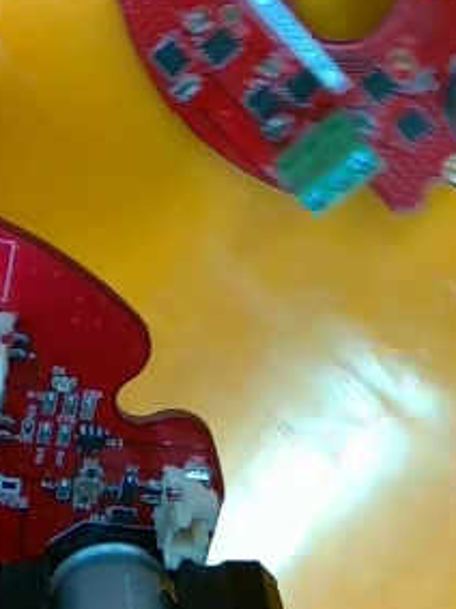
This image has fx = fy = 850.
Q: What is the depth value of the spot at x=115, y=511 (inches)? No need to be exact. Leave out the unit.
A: 5
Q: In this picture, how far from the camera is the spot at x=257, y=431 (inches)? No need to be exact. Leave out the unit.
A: 8
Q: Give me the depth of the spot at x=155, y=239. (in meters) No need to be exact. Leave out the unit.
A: 0.17
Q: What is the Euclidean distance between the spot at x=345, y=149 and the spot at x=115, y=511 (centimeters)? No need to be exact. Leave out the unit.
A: 7
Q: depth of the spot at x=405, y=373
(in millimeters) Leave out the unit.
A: 192
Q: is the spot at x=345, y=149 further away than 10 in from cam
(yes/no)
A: No.
